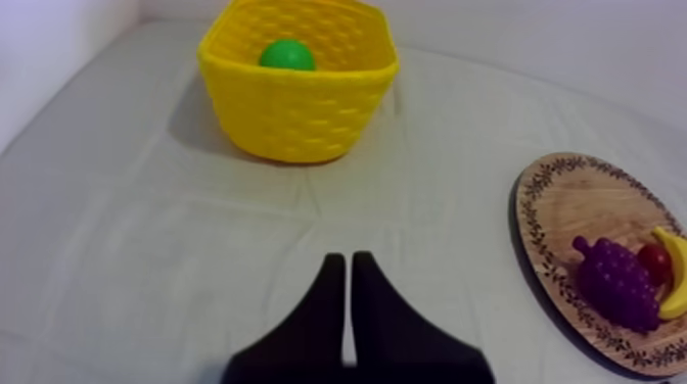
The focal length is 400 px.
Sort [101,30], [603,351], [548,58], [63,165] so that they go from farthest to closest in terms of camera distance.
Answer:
[548,58], [101,30], [63,165], [603,351]

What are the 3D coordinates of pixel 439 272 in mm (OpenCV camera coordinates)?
(86, 69, 345)

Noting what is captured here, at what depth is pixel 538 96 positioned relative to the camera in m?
0.64

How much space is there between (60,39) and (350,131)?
17.90 inches

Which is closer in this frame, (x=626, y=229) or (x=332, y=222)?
(x=332, y=222)

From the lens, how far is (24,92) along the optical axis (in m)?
0.39

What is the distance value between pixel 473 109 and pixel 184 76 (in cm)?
43.2

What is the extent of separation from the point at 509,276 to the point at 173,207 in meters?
0.33

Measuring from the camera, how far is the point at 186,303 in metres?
0.29

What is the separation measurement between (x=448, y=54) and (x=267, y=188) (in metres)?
0.47

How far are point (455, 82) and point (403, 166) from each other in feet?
0.87

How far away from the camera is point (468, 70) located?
660 millimetres

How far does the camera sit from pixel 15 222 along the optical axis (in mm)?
310

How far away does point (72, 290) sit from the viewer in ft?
0.90

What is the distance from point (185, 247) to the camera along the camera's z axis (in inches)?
12.91

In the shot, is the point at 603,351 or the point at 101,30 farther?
the point at 101,30

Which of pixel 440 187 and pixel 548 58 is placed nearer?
pixel 440 187

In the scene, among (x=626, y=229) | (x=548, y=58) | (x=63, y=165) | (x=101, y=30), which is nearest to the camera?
(x=63, y=165)

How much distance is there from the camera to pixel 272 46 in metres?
0.46

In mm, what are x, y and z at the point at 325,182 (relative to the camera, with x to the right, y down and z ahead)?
(-18, -13, 410)

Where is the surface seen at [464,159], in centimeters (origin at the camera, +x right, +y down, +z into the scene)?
(14.9, -4.3, 46.9)

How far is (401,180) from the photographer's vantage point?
1.401 feet

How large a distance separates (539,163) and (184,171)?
16.84 inches
